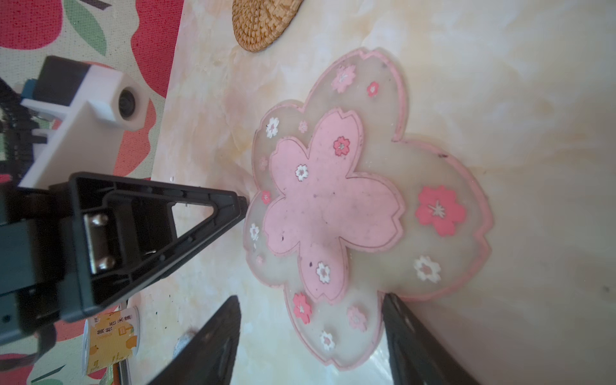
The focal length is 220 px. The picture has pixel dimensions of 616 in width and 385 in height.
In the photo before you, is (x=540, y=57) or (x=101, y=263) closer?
(x=540, y=57)

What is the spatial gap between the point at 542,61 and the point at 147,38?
0.475m

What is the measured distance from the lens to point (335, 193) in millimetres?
120

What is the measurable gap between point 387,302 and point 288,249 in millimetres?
68

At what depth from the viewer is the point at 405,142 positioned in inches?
3.85

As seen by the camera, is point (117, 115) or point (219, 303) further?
point (219, 303)

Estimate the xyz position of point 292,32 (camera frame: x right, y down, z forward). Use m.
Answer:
(-0.012, -0.105, 0.156)

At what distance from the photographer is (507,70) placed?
0.077 m

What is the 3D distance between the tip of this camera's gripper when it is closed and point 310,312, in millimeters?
34

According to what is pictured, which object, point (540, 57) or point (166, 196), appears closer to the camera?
point (540, 57)

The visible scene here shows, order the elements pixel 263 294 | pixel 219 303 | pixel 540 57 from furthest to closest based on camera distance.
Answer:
pixel 219 303 > pixel 263 294 > pixel 540 57

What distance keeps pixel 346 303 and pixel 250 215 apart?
0.095m

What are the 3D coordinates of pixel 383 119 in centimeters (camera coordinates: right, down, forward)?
(3.7, -3.1, 10.5)

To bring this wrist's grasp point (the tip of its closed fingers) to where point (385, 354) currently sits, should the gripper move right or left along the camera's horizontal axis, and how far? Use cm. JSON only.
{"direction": "right", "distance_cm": 3.4}

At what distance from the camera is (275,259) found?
148 millimetres

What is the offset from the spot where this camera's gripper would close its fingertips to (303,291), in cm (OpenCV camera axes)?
(-0.4, 0.8, 3.5)

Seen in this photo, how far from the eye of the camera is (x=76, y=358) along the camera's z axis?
486 mm

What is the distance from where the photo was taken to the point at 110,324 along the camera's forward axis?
355mm

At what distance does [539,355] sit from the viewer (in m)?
0.066

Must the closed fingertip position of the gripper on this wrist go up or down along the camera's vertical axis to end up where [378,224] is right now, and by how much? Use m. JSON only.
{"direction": "up", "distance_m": 0.034}

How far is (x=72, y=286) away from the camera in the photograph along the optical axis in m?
0.101

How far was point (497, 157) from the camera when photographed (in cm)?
7.7

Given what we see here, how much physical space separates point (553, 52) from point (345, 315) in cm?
12.5

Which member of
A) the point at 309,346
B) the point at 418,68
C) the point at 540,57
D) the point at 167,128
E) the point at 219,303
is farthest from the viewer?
the point at 167,128

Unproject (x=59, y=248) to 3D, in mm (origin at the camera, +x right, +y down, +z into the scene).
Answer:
(-119, 27, 103)

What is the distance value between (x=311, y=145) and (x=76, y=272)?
0.132m

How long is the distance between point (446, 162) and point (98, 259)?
0.540ft
